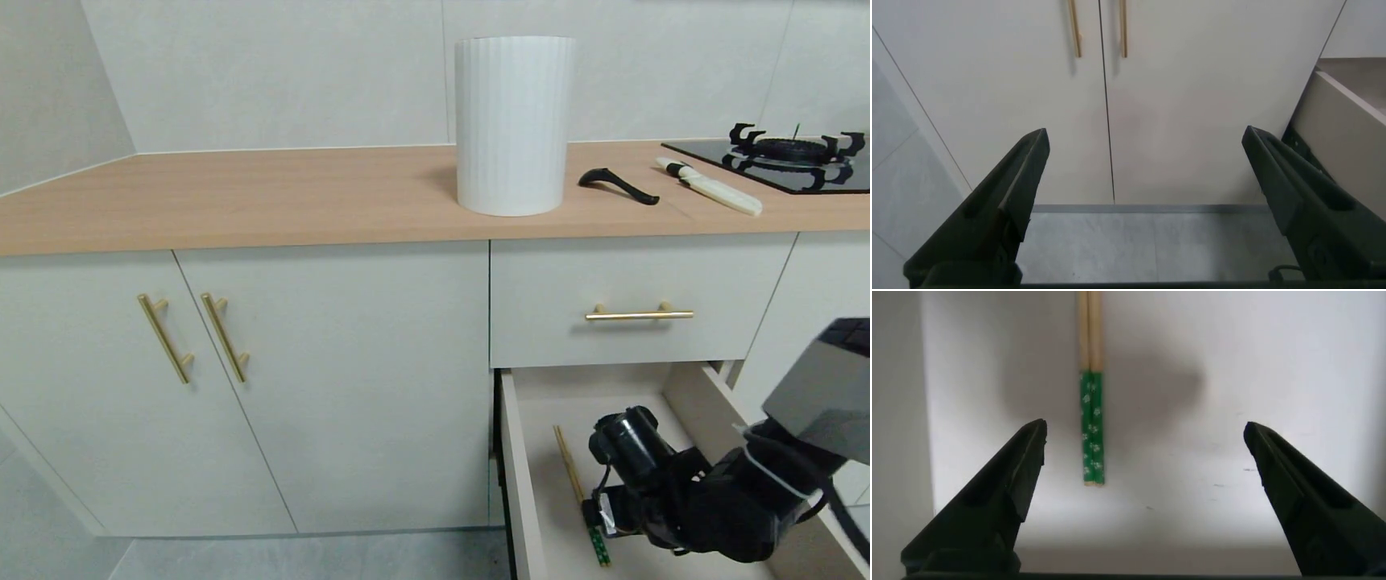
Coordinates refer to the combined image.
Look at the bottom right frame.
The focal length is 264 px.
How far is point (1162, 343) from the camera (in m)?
0.172
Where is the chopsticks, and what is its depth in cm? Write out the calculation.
Location: (1090, 411)
Endpoints: (1080, 388), (1103, 388)
Size in pixels = 1103 - 1080 = 23 px
Real size ≈ 1.4 cm
Distance = focal length * real size / size in pixels = 264 * 1.4 / 23 = 16.1 cm
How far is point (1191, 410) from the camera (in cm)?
18.1
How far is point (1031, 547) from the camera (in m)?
0.189
